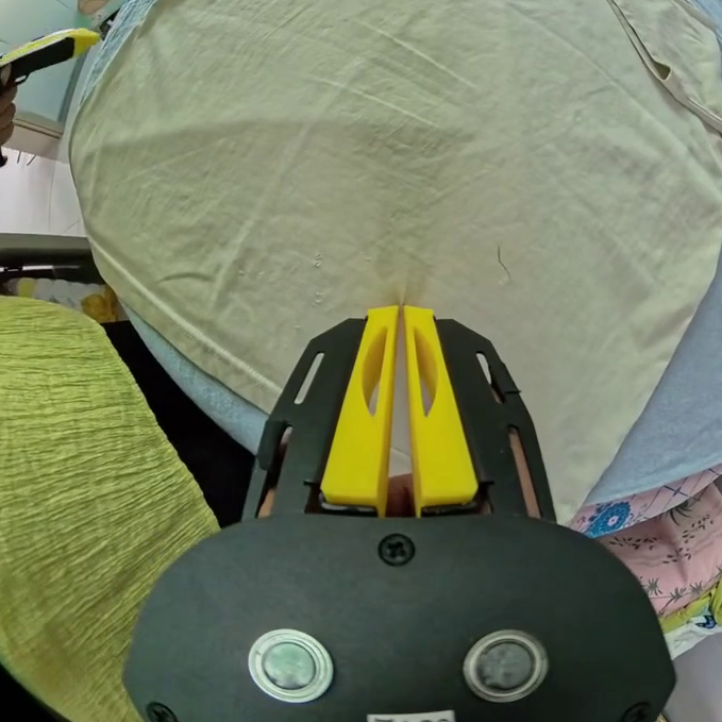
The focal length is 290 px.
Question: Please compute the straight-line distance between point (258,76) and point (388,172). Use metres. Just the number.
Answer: 0.161

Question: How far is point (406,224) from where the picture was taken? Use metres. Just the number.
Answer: 0.201

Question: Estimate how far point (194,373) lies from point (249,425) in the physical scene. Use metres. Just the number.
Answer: 0.072

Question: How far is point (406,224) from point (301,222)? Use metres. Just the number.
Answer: 0.081

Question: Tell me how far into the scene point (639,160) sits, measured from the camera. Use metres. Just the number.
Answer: 0.149

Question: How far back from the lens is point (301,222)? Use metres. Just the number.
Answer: 0.211

